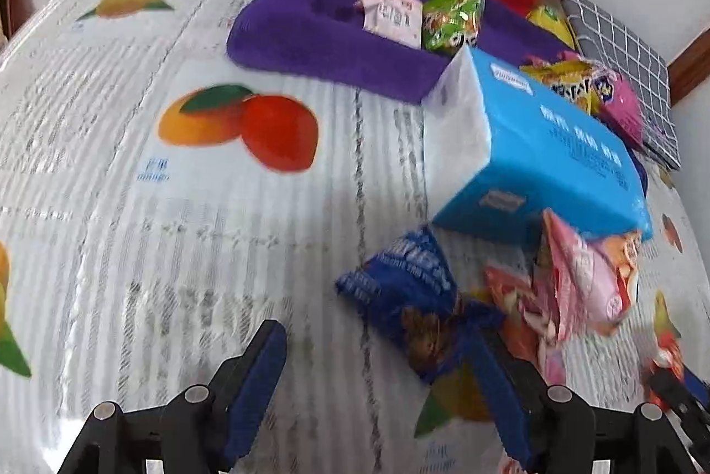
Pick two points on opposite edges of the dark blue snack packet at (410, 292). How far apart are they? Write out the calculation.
Real span ≈ 5.2 cm
Opposite edges: (377, 253), (459, 349)
Apparent span = √((459 − 377)² + (349 − 253)²) = 126 px
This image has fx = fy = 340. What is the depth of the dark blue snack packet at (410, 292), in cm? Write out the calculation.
Depth = focal length × real span / apparent span = 340 × 5.2 / 126 = 14.0 cm
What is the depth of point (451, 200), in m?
0.150
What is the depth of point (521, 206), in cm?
15.0
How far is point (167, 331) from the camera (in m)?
0.104
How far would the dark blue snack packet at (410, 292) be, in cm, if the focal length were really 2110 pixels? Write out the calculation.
Depth = focal length × real span / apparent span = 2110 × 5.2 / 126 = 87.1 cm
